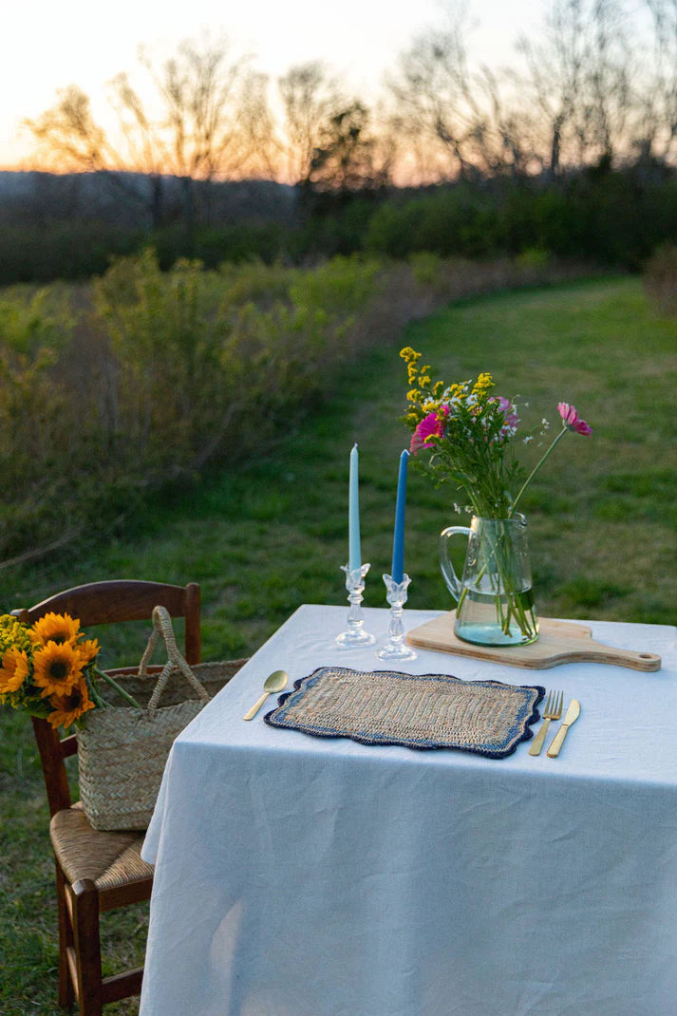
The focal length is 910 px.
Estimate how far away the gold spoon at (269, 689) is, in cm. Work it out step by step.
Edge pixels: (243, 716), (287, 674)
Actual size across the line of sight ≈ 11.6 cm
Size in the image = sqrt((287 - 243)^2 + (716 - 674)^2) = 61 px
Depth = focal length * actual size / size in the image = 910 * 11.6 / 61 = 173.0 cm
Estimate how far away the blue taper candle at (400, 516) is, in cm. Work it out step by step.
Edge pixels: (402, 450), (397, 584)
Actual size across the line of sight ≈ 27.2 cm
Size in the image = sqrt((402 - 397)^2 + (584 - 450)^2) = 134 px
Depth = focal length * actual size / size in the image = 910 * 27.2 / 134 = 184.7 cm
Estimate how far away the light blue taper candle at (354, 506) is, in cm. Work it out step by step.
Edge pixels: (354, 444), (354, 569)
Actual size across the line of sight ≈ 25.3 cm
Size in the image = 569 - 444 = 125 px
Depth = focal length * actual size / size in the image = 910 * 25.3 / 125 = 184.2 cm
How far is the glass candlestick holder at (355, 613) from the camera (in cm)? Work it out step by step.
Edge pixels: (347, 565), (353, 647)
Actual size across the line of sight ≈ 17.9 cm
Size in the image = sqrt((353 - 347)^2 + (647 - 565)^2) = 82 px
Depth = focal length * actual size / size in the image = 910 * 17.9 / 82 = 198.6 cm
